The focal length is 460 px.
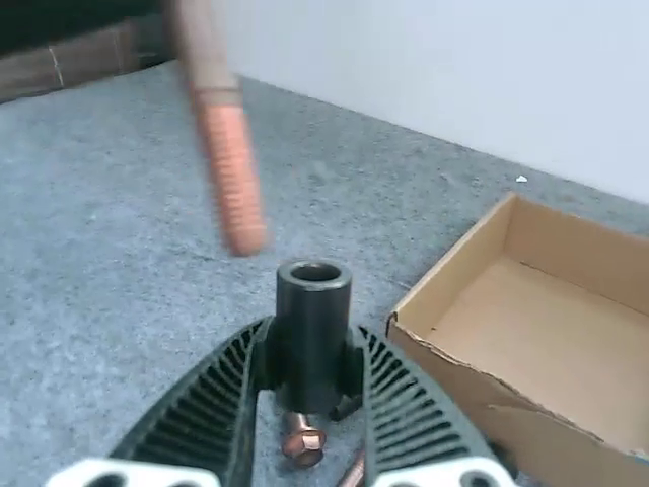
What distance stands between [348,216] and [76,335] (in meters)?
0.21

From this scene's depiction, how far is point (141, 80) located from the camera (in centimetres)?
64.2

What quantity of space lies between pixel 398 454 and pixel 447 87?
0.46 meters

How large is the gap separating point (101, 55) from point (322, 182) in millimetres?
425

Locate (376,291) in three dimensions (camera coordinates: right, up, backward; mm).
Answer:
(27, -32, -308)

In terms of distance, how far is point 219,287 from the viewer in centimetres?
30.6

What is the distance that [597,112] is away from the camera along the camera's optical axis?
0.40 meters

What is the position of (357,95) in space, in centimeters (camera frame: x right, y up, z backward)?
(2.6, 18.0, -55.6)

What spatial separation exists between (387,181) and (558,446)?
28.4 centimetres

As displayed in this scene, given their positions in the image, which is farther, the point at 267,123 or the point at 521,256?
the point at 267,123

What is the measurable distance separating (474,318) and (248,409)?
220mm

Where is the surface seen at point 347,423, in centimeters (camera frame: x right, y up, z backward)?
(0.6, -9.0, -23.0)

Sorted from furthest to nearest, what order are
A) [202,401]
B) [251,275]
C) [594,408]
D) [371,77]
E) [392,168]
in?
[371,77], [392,168], [251,275], [594,408], [202,401]

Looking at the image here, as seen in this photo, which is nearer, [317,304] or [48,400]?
[317,304]

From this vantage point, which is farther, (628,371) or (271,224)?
(271,224)

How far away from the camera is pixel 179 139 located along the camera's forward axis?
493 mm

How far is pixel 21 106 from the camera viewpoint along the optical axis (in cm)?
55.2

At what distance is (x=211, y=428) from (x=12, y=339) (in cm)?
24.4

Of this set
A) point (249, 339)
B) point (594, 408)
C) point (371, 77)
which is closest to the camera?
point (249, 339)

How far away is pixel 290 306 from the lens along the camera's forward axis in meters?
0.11

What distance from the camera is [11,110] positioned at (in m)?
0.54

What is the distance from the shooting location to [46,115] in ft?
1.75

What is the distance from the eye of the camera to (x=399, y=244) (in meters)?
0.35
